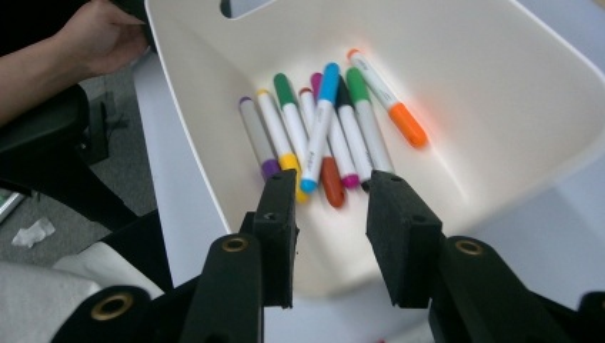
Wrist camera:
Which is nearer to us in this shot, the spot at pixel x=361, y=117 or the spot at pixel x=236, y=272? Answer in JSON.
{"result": "spot at pixel x=236, y=272"}
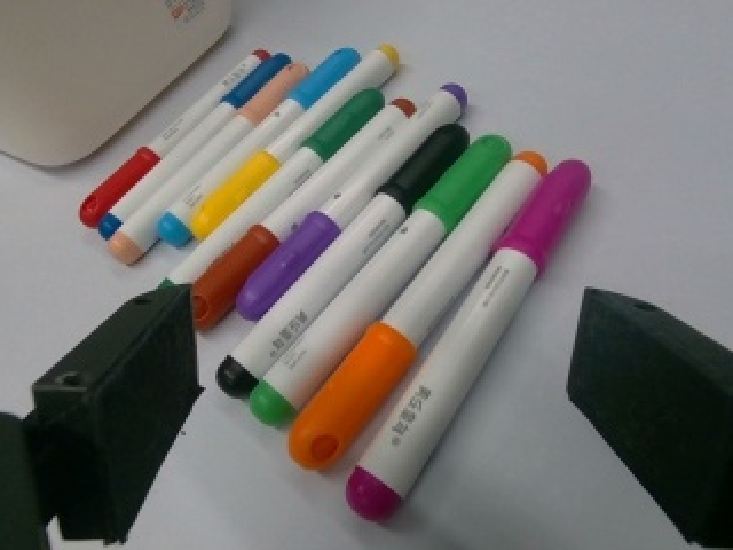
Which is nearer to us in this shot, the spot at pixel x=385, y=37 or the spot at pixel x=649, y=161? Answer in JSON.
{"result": "spot at pixel x=649, y=161"}
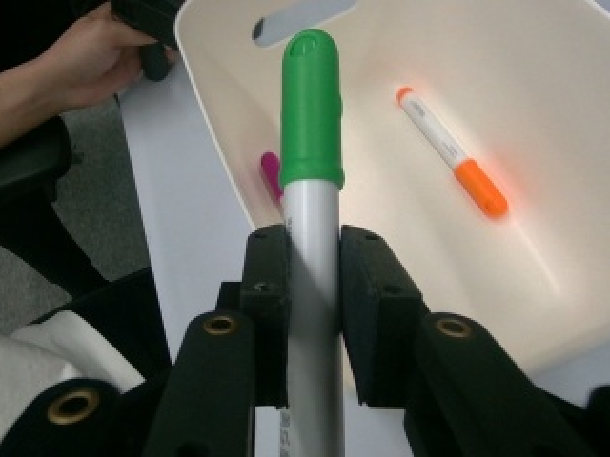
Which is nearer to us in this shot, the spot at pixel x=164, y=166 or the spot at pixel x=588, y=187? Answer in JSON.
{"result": "spot at pixel x=588, y=187"}
